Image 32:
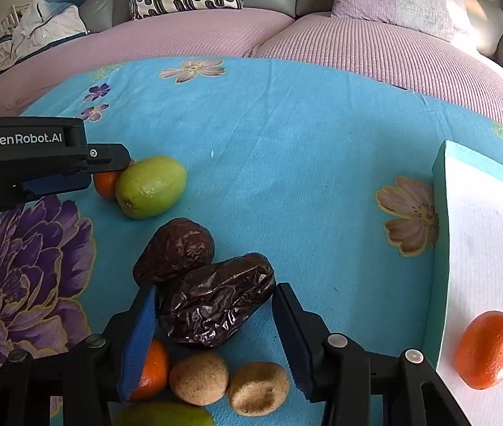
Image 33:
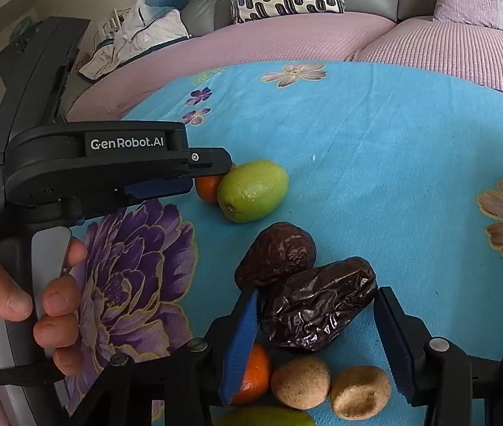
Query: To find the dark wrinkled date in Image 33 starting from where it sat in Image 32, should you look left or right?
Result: Right
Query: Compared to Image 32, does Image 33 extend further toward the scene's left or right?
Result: Left
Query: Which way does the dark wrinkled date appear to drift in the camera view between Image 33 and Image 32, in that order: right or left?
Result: Left
